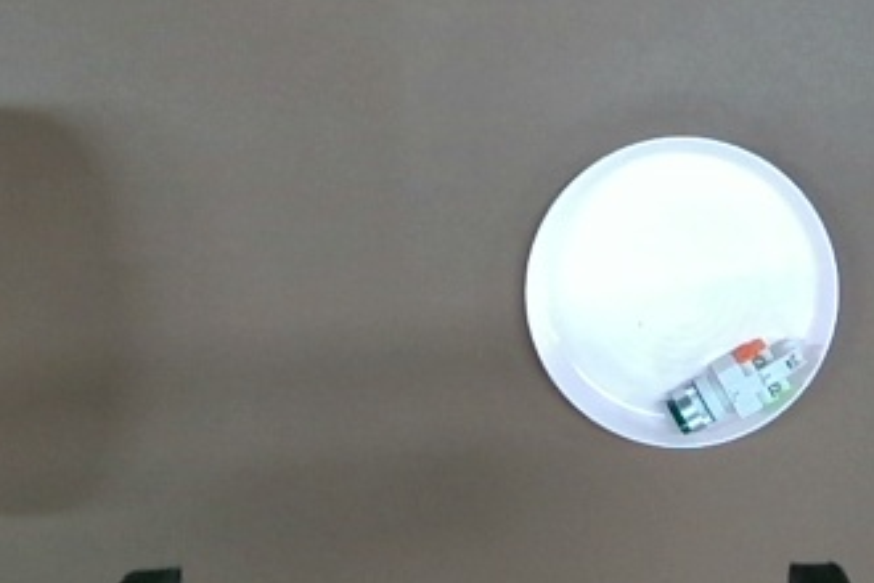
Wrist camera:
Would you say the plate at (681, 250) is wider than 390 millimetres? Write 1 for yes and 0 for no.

0

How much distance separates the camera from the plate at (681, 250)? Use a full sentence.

From the viewpoint of this photo, the plate at (681, 250) is 619 millimetres away.

